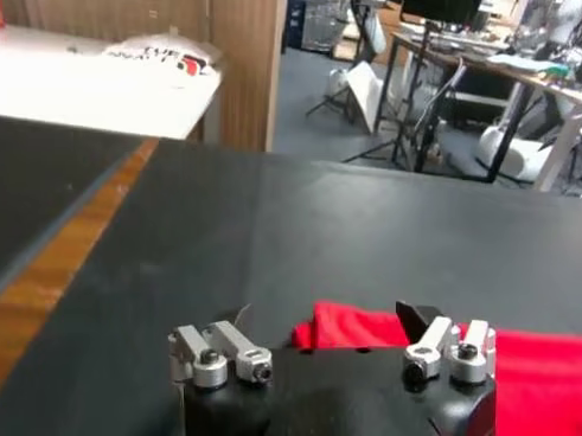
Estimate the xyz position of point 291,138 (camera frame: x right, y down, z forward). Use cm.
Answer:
(0.3, -57.4, 281.1)

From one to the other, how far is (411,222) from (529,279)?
13.3cm

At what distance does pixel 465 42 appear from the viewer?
2.835 metres

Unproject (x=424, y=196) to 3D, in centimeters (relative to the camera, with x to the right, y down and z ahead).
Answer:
(17.6, -2.9, 50.3)

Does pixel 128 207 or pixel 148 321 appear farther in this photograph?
pixel 128 207

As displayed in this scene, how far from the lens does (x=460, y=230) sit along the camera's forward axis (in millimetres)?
443

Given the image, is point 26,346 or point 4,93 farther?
point 4,93

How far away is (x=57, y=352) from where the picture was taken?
247 mm

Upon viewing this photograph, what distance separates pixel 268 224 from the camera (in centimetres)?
40.2

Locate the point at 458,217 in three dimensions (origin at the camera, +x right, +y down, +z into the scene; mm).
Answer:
(206, -1, 469)

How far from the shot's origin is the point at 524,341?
28.8cm

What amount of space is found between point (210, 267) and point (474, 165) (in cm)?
291.7

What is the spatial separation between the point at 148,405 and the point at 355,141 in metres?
2.818

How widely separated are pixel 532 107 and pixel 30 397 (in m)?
3.454

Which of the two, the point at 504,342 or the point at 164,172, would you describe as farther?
the point at 164,172

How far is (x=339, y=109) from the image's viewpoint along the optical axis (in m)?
3.569

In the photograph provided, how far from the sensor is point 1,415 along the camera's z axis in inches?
8.33

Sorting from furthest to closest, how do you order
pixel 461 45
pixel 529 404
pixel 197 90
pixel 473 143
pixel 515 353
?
pixel 473 143 > pixel 461 45 > pixel 197 90 > pixel 515 353 > pixel 529 404

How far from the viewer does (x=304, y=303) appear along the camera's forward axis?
1.024ft

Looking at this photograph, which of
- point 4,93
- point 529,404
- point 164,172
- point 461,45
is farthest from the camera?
point 461,45

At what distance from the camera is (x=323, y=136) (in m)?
2.915

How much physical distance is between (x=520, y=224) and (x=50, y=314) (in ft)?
1.646

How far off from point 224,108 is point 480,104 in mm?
3282
